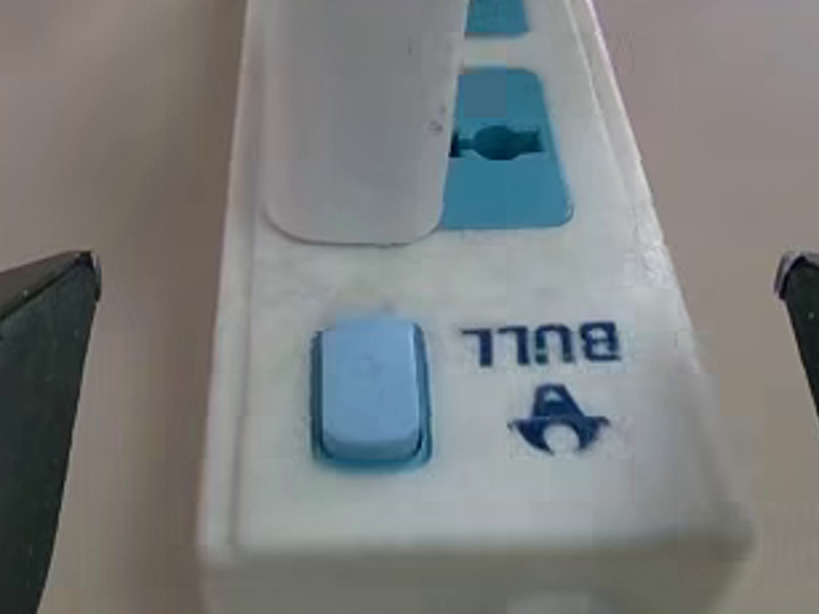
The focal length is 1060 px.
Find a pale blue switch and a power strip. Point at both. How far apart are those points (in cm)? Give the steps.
Pale blue switch: pixel (369, 388), depth ≈ 11.0 cm
Power strip: pixel (601, 393), depth ≈ 11.3 cm
Difference in the image plane ≈ 2.5 cm
Depth difference = 11.3 - 11.0 = 0.3 cm
Total distance = √(difference in the image plane² + depth difference²) = √(2.5² + 0.3²) = 2.5 cm
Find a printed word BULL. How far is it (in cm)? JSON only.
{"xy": [545, 348], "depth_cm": 11.7}
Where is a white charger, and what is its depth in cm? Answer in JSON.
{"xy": [369, 17], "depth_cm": 10.4}
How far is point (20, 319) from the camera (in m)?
0.085
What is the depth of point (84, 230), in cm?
17.8
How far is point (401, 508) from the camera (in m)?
0.104
